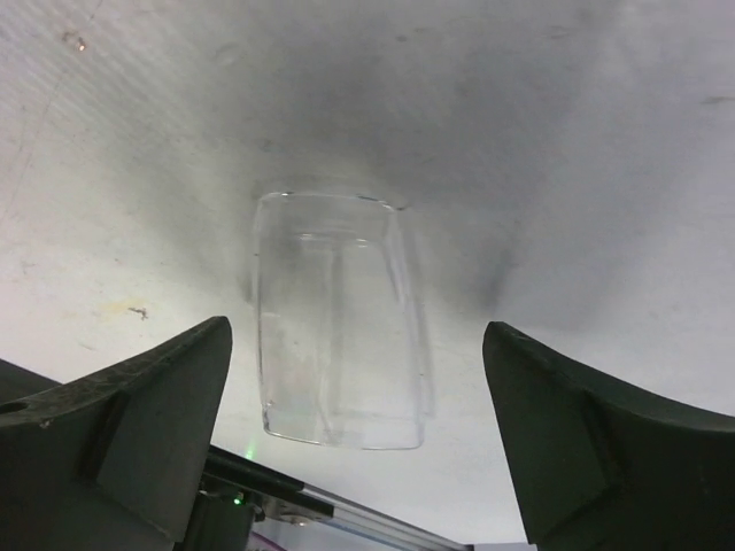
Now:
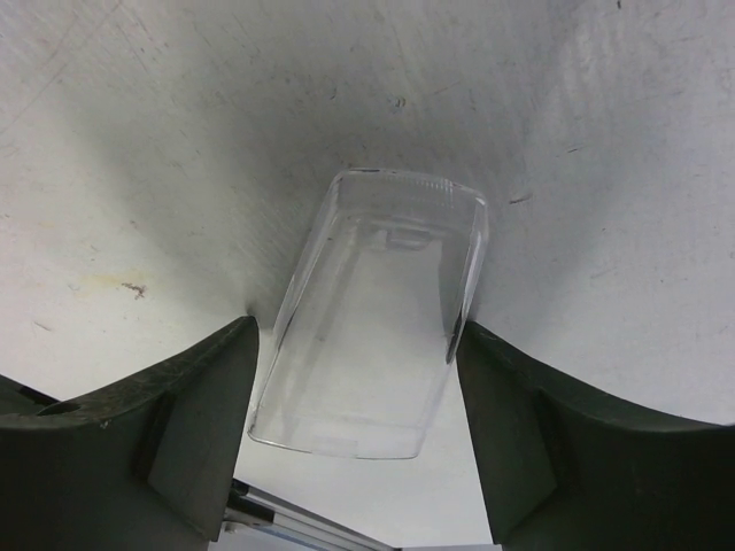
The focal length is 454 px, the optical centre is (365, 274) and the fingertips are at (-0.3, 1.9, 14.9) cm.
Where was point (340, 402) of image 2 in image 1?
[336, 396]
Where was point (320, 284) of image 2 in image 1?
[280, 292]
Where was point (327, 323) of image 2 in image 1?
[297, 325]
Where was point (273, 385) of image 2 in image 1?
[273, 382]
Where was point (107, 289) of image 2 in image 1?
[119, 314]
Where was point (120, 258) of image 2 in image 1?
[119, 289]
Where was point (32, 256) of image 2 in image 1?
[60, 293]
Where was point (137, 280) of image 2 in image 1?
[138, 305]
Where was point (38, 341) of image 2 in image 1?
[88, 359]
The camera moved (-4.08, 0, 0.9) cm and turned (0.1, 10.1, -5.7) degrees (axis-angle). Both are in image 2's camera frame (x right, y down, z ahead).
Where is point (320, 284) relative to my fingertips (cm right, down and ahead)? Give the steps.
Same point in image 1: (280, 292)
Lens distortion: small
Without the rotation = (280, 292) rotated by (-0.1, -10.1, 5.7) degrees = (192, 281)
Parallax in x = 192 - 320 = -128 px
Pixels from centre = 192 - 365 = -173 px
Depth = (focal length * move right - pixels from centre * move ahead) / parallax = (454 * (-4.08) - (-173) * 0.9) / (-128) = (-1852.32 - (-155.7)) / (-128) = -1696.62 / (-128) = 13.3 cm
Right of the camera = (x - centre x) * depth / focal length = (320 - 365) * 13.3 / 454 = -1.3 cm
Down from the camera = (y - centre y) * depth / focal length = (284 - 274) * 13.3 / 454 = 0.3 cm
Offset = (right, down, depth) - fingertips = (-1.3, 0.3, 13.3) - (-0.3, 1.9, 14.9) = (-1.0, -1.6, -1.6) cm
Between the fingers? no
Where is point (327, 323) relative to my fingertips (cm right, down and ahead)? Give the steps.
Same point in image 1: (297, 325)
Lens distortion: small
Without the rotation = (297, 325) rotated by (-0.1, -10.1, 5.7) degrees = (207, 317)
Parallax in x = 207 - 327 = -120 px
Pixels from centre = 207 - 365 = -158 px
Depth = (focal length * move right - pixels from centre * move ahead) / parallax = (454 * (-4.08) - (-158) * 0.9) / (-120) = (-1852.32 - (-142.2)) / (-120) = -1710.12 / (-120) = 14.3 cm
Right of the camera = (x - centre x) * depth / focal length = (327 - 365) * 14.3 / 454 = -1.2 cm
Down from the camera = (y - centre y) * depth / focal length = (323 - 274) * 14.3 / 454 = 1.5 cm
Offset = (right, down, depth) - fingertips = (-1.2, 1.5, 14.3) - (-0.3, 1.9, 14.9) = (-0.9, -0.4, -0.6) cm
Between the fingers? yes
